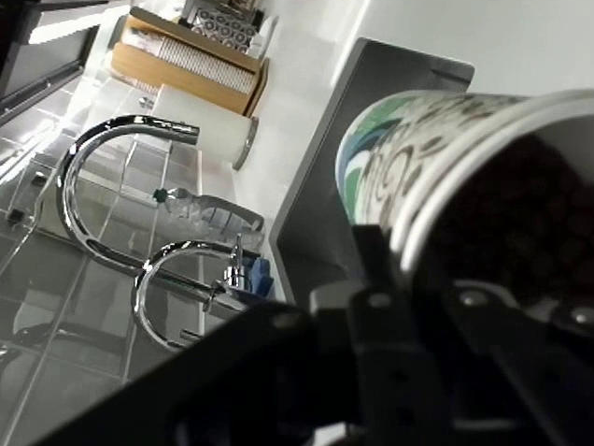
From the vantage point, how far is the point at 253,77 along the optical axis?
2.237m

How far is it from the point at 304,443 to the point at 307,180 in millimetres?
1178

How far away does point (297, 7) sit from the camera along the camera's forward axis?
212.2 centimetres

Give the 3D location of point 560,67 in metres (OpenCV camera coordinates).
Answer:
(0.217, -0.129, 0.572)

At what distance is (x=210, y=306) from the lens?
109.5 centimetres

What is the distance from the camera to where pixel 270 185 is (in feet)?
5.224

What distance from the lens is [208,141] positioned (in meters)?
2.113

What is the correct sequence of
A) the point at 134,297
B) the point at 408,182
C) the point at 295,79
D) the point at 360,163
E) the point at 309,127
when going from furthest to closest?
the point at 295,79 > the point at 309,127 > the point at 134,297 > the point at 360,163 > the point at 408,182

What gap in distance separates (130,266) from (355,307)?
97.5 centimetres

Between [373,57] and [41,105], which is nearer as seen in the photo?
[373,57]

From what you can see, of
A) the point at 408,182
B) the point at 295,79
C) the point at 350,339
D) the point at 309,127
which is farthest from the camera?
the point at 295,79

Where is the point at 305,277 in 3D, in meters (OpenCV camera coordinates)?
(0.014, 0.089, 1.133)

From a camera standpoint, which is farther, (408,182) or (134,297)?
(134,297)

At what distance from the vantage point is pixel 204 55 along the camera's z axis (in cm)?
218.0

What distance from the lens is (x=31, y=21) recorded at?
151.8cm

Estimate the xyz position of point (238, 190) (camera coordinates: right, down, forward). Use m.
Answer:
(-0.175, -0.098, 2.027)

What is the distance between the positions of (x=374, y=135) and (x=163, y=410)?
0.128 m

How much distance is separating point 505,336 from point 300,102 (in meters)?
1.498

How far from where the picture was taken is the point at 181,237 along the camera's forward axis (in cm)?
141.9

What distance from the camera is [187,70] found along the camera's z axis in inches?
84.15

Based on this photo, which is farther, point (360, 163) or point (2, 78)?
point (2, 78)

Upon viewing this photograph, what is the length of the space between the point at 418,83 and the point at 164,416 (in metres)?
0.826

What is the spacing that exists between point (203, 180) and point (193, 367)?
6.177ft
